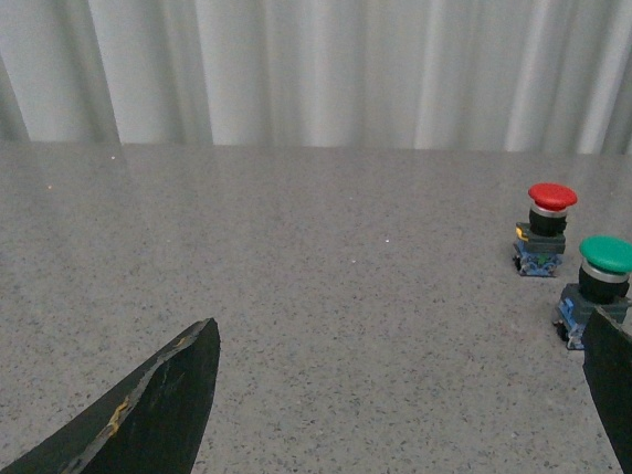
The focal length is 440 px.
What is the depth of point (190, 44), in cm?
64.2
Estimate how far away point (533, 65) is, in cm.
62.7
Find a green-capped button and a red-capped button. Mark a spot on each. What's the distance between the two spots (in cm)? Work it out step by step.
Green-capped button: pixel (612, 254), depth ≈ 27.8 cm
Red-capped button: pixel (554, 197), depth ≈ 35.1 cm
Gap in the image plane ≈ 4.3 cm
Depth gap = 35.1 - 27.8 = 7.3 cm
Total distance = √(gap in the image plane² + depth gap²) = √(4.3² + 7.3²) = 8.5 cm
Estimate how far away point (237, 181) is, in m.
0.56
